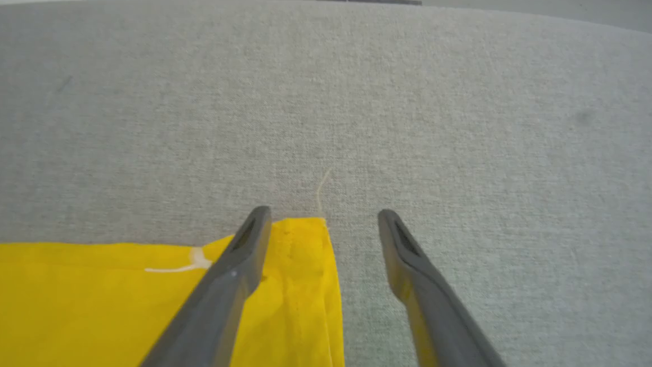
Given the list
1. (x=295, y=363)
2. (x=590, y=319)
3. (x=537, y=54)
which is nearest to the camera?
(x=295, y=363)

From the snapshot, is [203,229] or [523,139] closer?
[203,229]

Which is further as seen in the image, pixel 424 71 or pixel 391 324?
pixel 424 71

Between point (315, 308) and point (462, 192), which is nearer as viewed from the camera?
point (315, 308)

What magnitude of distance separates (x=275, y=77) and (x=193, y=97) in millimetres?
48

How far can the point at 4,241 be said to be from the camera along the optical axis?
0.121 metres

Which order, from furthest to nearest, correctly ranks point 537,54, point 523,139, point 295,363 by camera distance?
1. point 537,54
2. point 523,139
3. point 295,363

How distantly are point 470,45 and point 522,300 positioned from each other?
0.156m

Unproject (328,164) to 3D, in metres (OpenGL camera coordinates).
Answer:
(0.002, 0.010, -0.146)

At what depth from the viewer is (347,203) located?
0.140 metres

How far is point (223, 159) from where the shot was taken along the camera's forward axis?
0.143m

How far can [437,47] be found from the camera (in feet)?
0.603

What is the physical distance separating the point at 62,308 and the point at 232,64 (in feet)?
0.493

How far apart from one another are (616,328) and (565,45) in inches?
7.15

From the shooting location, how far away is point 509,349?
12.5 cm

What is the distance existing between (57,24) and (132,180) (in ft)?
0.456

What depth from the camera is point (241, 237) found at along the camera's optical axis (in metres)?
0.088

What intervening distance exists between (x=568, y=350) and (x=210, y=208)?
0.596 ft

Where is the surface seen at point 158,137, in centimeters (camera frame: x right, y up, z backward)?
(-9.0, 2.5, -14.5)

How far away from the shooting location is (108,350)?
10.9 cm

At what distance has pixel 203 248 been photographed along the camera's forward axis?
4.94 inches

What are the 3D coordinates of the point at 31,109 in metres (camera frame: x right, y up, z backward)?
(-0.168, 0.043, -0.146)

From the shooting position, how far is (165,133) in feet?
0.478
